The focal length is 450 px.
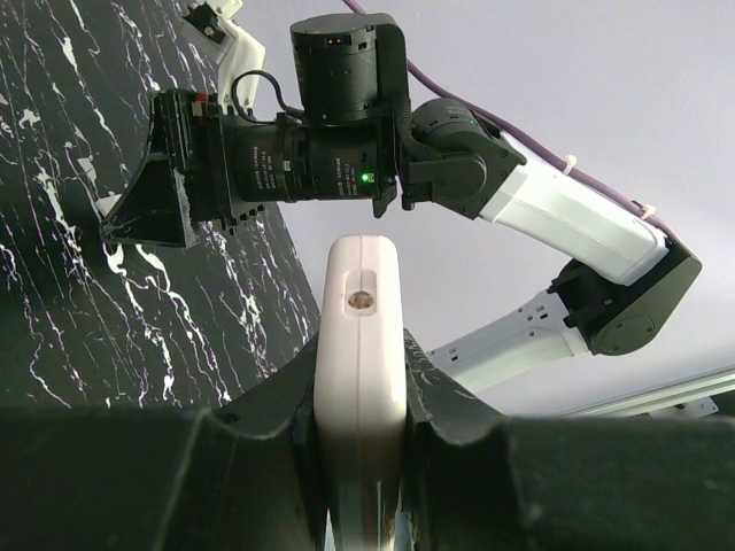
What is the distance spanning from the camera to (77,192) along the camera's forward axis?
1.054 ft

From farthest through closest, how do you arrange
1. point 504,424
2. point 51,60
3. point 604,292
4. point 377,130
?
point 604,292 → point 51,60 → point 377,130 → point 504,424

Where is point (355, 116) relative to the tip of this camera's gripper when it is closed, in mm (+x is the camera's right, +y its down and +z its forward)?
(-7, -123, 136)

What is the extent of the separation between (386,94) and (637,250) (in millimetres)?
258

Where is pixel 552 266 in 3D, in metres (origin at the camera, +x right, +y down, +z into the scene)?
(0.326, -0.023, 0.793)

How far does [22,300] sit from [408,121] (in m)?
0.256

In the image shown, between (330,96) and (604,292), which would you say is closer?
(330,96)

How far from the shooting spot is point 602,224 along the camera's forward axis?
365 mm

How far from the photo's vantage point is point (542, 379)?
2.764 ft

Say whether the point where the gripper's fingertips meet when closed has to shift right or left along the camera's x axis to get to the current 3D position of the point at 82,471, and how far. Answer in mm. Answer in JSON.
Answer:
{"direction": "left", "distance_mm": 19}

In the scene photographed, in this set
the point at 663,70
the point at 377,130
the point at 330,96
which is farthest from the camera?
the point at 663,70

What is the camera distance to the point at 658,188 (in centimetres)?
75.5

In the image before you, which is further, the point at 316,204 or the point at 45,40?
the point at 316,204

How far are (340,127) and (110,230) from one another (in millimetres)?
180

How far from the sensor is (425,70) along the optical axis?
30.00 inches

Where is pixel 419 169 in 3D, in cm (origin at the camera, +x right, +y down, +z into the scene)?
(3.3, -7.3, 29.6)

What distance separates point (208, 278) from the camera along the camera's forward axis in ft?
1.514

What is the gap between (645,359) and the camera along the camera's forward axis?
0.813 meters

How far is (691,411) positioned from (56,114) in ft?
3.603

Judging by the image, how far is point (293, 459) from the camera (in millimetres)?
62

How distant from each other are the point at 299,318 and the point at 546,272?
1.456ft

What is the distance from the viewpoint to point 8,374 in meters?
0.231

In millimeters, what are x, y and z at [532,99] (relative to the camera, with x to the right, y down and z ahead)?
(275, -305, 751)

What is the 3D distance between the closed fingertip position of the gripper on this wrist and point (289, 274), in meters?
0.567

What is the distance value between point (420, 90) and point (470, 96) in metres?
0.085

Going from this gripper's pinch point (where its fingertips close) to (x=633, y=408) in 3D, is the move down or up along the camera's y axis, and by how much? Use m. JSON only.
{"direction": "down", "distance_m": 0.218}
